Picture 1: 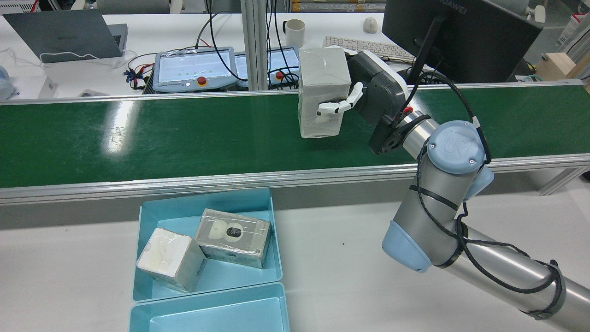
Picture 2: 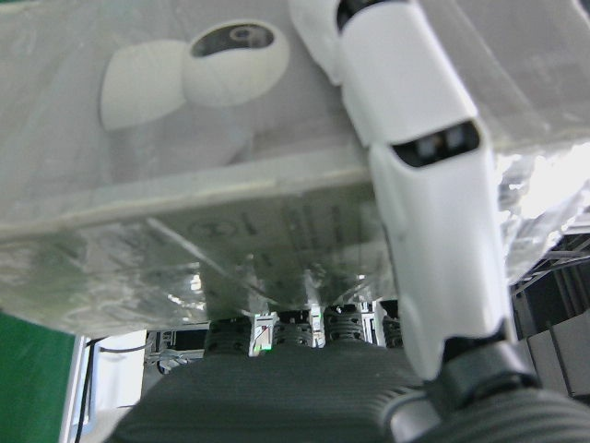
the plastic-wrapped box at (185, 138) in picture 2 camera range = 10.2 centimetres
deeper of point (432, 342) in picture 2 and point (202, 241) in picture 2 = Point (202, 241) in picture 2
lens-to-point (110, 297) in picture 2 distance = 14.1 centimetres
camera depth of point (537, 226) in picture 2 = 11.8 centimetres
